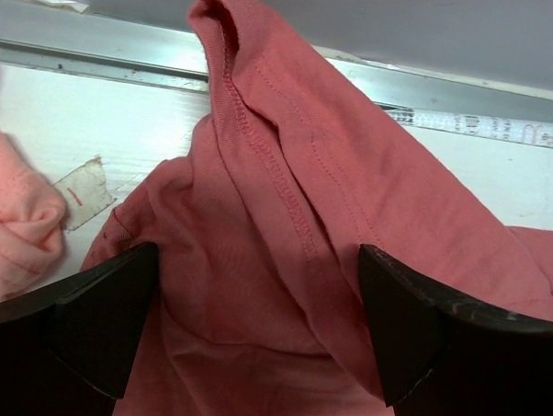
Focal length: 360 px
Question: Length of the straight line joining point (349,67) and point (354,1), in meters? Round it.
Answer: 0.04 m.

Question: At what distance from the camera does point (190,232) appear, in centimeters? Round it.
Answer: 15 cm.

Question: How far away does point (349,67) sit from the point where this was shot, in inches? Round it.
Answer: 7 in.

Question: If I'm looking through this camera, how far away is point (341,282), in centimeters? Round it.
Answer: 15 cm.

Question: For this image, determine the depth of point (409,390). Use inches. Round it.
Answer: 4 in.

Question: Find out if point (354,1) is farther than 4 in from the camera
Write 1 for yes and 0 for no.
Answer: 1

